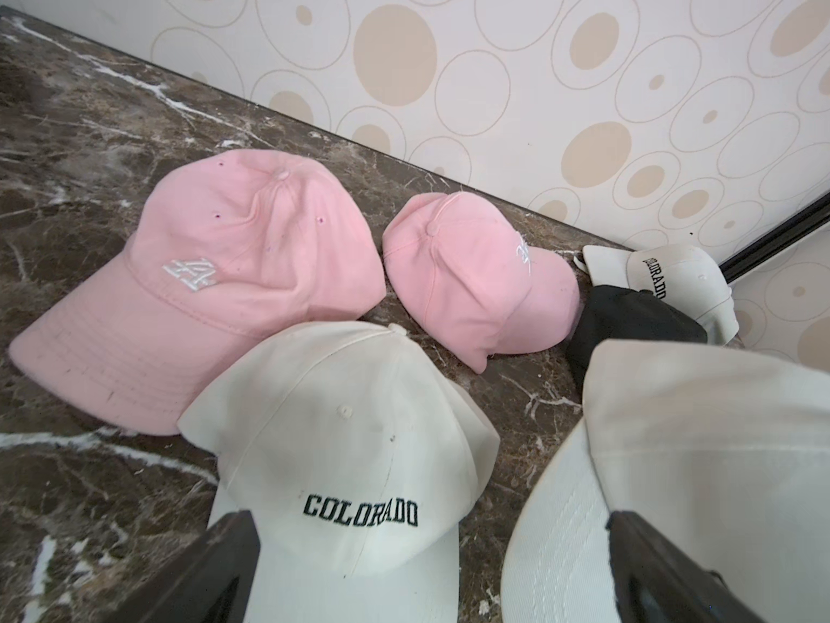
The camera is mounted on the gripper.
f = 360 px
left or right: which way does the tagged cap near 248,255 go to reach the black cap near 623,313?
right
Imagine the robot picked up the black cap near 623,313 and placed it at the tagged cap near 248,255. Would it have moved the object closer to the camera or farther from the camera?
closer
